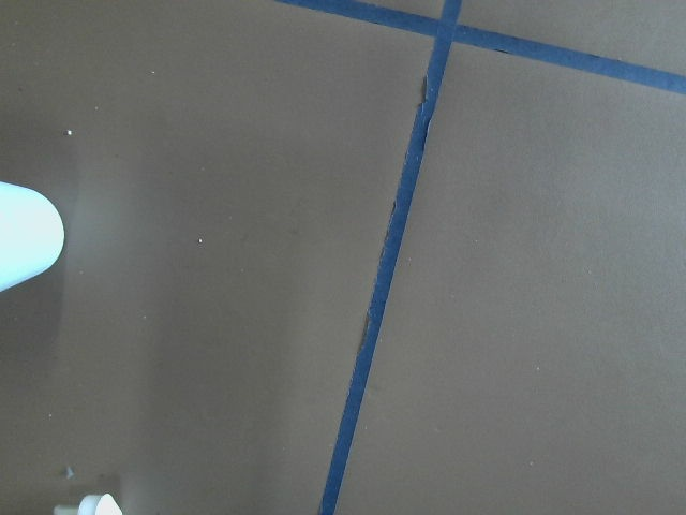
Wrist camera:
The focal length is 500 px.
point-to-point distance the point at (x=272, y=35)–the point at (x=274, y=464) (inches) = 10.7
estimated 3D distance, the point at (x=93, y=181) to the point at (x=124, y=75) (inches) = 2.7
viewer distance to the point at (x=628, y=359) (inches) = 12.3
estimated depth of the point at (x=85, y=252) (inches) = 12.6
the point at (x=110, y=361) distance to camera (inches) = 12.8
